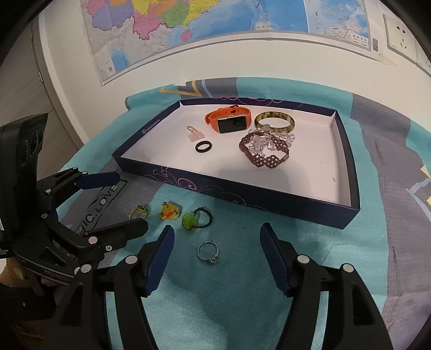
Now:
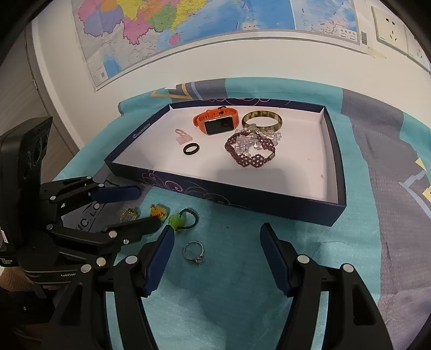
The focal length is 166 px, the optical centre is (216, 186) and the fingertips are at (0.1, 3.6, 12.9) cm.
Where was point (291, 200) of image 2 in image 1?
[306, 202]
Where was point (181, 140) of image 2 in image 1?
[192, 137]
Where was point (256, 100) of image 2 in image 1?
[268, 100]
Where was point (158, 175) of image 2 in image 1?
[171, 172]
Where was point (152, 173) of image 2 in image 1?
[165, 169]
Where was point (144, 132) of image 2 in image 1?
[154, 128]
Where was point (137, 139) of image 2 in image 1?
[146, 135]
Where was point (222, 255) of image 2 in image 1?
[237, 255]
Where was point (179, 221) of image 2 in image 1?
[193, 220]
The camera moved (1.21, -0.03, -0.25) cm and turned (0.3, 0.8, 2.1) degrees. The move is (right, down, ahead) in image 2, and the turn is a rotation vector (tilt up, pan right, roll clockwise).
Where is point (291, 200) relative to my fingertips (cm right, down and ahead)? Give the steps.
Match in image 1: (306, 202)
Lens distortion: too large to triangulate
Depth ≈ 11.0 cm
Right of the camera ≈ 5.4 cm
Down from the camera ≈ 1.0 cm
Offset = (right, down, depth) − fingertips = (5.4, 1.0, 11.0) − (0.1, 3.6, 12.9) = (5.3, -2.6, -1.9) cm
Between the fingers? no
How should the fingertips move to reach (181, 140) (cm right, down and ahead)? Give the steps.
Match in image 1: (192, 137)
Lens distortion: small
Without the rotation = (192, 137) rotated by (-0.3, -0.8, -2.1) degrees = (188, 139)
Disparity in x = 188 − 181 = 7 px, too small to triangulate
Depth ≈ 24.5 cm
Right of the camera ≈ -5.5 cm
Down from the camera ≈ -7.1 cm
Offset = (right, down, depth) − fingertips = (-5.5, -7.1, 24.5) − (0.1, 3.6, 12.9) = (-5.6, -10.7, 11.6) cm
Between the fingers? no
